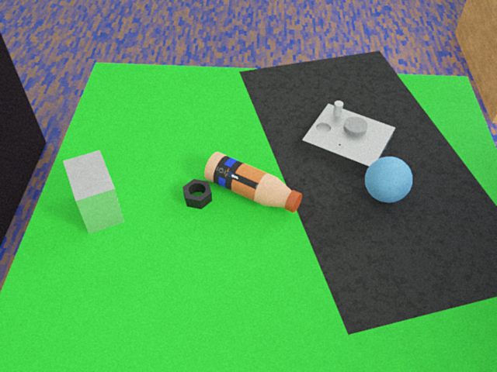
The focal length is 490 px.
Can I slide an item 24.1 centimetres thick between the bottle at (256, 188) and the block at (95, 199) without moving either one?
no

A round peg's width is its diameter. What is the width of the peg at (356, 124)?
3.8 centimetres

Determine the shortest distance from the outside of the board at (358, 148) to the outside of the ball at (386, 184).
1.3 centimetres

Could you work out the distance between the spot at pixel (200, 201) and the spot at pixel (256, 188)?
8.2 centimetres

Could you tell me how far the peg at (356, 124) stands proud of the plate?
0.9 centimetres

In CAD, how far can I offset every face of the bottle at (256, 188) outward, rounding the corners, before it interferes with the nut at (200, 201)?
0.6 centimetres

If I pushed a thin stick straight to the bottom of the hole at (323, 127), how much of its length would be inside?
0.6 centimetres

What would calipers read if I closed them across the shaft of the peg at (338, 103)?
1.4 centimetres

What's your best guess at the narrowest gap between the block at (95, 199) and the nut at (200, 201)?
9.1 centimetres

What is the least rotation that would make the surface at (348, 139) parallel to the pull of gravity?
88°

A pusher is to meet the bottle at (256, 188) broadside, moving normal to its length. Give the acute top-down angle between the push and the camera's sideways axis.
61°

